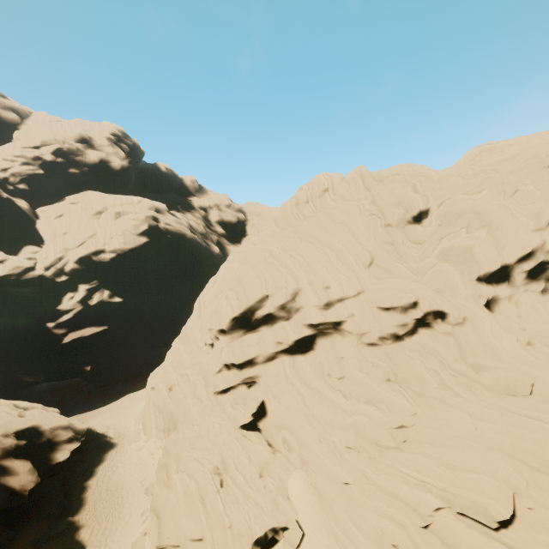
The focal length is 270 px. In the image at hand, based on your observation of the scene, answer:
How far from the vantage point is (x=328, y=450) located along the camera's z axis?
69.1 feet

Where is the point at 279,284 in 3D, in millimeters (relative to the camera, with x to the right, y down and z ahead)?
(472, 987, 27453)

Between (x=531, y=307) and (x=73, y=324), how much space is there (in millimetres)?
67718

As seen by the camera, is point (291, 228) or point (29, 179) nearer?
point (291, 228)

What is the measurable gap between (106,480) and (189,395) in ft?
33.9

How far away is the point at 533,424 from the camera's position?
17.5 metres

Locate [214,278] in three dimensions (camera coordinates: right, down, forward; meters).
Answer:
(-7.95, 0.51, 36.09)

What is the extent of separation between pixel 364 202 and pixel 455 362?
1982 cm

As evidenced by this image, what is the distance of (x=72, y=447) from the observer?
92.8ft

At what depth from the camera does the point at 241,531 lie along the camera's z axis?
16.7 m

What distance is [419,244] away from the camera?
1156 inches

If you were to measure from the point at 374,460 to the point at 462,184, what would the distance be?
1067 inches

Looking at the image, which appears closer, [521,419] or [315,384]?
[521,419]

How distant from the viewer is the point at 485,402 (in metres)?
19.9

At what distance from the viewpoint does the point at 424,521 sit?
1568 centimetres

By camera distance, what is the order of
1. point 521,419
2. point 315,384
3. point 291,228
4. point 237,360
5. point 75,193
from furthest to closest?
point 75,193
point 291,228
point 237,360
point 315,384
point 521,419

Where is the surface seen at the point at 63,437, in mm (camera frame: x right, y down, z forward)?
(-21829, 16939, 28453)

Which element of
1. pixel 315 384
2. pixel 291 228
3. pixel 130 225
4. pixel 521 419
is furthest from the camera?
pixel 130 225

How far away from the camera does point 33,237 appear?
56.4 meters

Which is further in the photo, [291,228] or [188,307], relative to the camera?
[188,307]

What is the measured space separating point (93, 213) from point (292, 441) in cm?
6217

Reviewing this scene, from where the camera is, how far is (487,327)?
22.2m

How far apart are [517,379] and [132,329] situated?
62.9 m
